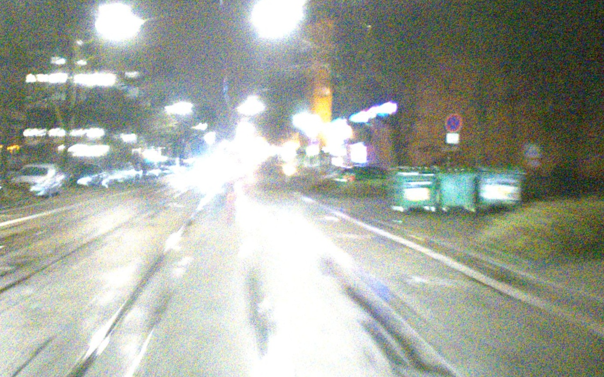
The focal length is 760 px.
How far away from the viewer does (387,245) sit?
15708 millimetres

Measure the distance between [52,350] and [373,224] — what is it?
15.9 meters

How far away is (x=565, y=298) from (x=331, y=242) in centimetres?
713

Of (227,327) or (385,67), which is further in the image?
(385,67)

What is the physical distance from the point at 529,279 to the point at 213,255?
5.12 metres

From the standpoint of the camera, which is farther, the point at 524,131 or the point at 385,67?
the point at 524,131

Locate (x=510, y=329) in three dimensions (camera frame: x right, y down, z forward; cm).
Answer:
(204, 131, 763)

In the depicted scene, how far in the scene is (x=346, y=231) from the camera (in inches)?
749

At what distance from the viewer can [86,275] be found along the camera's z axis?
414 inches

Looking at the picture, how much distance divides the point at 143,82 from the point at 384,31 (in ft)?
80.5

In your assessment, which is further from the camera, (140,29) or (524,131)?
(524,131)

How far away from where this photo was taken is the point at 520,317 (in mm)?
8222

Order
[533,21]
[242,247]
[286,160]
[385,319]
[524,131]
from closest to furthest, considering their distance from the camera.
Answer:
[385,319] → [242,247] → [533,21] → [524,131] → [286,160]

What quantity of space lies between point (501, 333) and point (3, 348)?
4.60 m

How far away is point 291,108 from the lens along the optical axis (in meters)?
65.3

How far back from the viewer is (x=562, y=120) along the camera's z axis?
45.8 m

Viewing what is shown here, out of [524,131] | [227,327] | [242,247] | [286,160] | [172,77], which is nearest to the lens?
[227,327]

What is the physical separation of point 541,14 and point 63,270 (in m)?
19.9

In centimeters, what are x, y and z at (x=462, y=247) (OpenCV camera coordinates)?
(319, 112, 1536)

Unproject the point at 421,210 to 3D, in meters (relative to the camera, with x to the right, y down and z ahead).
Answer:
(3.79, 0.65, 24.35)

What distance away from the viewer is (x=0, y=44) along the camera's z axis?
97.9 ft

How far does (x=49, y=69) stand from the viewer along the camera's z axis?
37.0 m

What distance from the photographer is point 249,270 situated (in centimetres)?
1067
